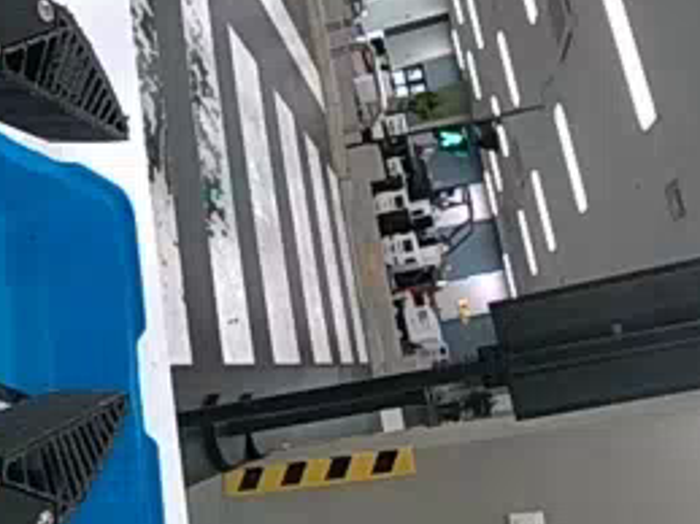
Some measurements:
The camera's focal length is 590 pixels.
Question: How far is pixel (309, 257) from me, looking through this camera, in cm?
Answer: 481.7

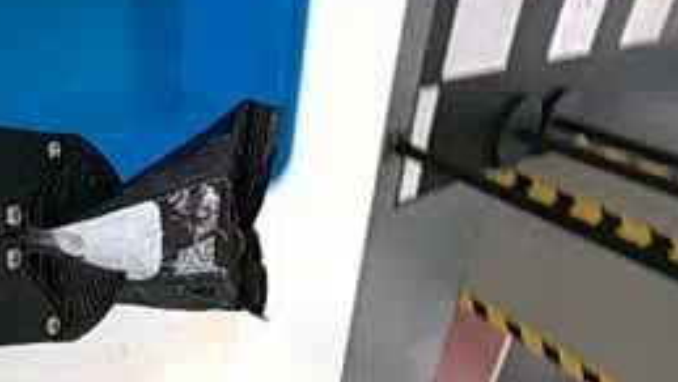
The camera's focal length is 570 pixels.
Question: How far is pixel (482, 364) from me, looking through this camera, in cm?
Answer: 357.8

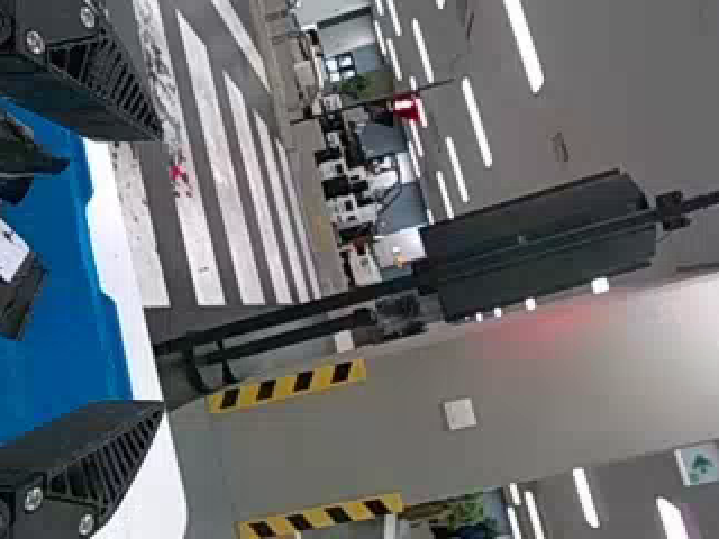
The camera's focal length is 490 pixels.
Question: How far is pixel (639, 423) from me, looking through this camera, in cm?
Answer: 218.3

